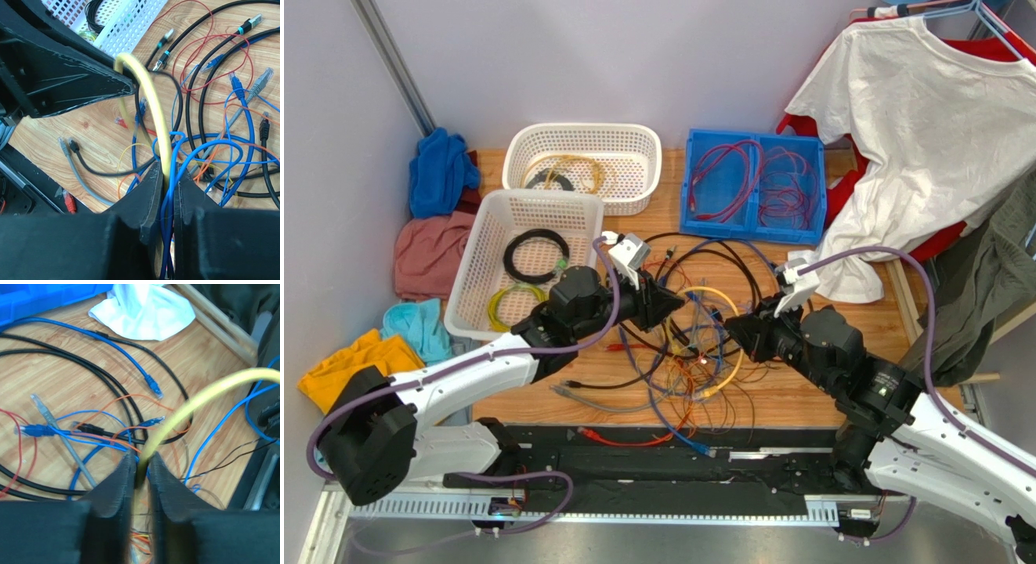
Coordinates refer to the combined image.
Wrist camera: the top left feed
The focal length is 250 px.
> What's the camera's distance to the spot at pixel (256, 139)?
32.3cm
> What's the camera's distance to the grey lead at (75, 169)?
45.1cm
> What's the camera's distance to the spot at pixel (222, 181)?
32.4cm
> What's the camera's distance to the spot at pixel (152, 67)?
45.2cm
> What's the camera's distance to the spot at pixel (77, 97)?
21.1cm
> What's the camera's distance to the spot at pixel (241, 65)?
36.7cm
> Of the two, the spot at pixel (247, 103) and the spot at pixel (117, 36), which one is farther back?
The spot at pixel (117, 36)
